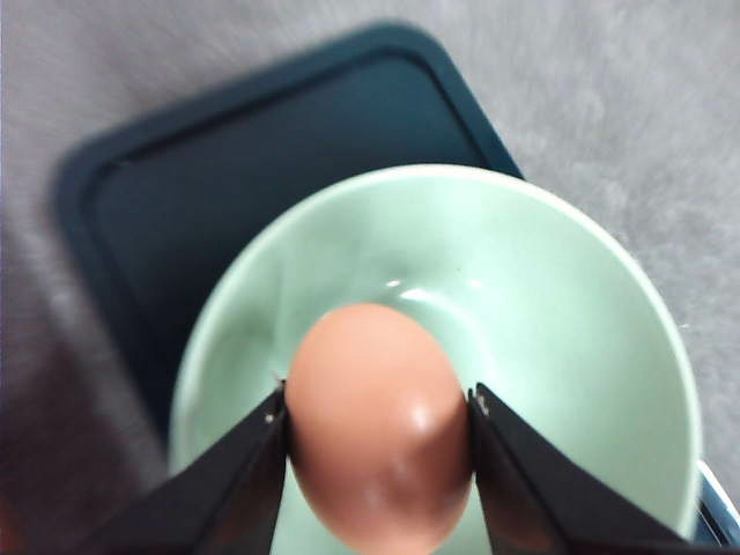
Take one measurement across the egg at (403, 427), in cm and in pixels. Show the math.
Physical size ≈ 3.7 cm
Edges: (291, 437), (467, 422)
Size in the image = √((467 − 291)² + (437 − 422)²) = 177 px
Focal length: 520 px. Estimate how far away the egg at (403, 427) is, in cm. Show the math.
Depth = focal length × physical size / size in the image = 520 × 3.7 / 177 = 10.9 cm
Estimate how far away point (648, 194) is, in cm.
22.8
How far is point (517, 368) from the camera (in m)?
0.186
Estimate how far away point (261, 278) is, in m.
0.145
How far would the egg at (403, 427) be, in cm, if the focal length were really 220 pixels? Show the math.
Depth = focal length × physical size / size in the image = 220 × 3.7 / 177 = 4.6 cm
